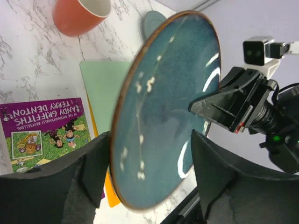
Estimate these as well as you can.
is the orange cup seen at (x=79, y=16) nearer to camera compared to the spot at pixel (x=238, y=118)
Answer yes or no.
no
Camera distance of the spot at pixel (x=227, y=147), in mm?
820
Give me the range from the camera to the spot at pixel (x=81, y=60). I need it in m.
0.395
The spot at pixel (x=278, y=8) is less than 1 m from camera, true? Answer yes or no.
yes
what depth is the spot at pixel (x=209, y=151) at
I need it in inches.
3.9
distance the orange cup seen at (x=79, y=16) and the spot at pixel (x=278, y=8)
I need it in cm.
68.4
